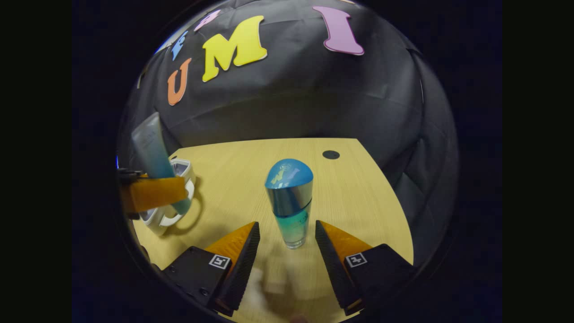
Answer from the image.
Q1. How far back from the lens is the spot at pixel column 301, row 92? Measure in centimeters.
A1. About 47.6 cm

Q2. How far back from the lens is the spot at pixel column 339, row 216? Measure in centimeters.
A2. About 26.0 cm

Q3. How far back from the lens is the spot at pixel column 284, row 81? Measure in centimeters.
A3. About 44.9 cm

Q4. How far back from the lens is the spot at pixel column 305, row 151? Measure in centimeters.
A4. About 48.6 cm

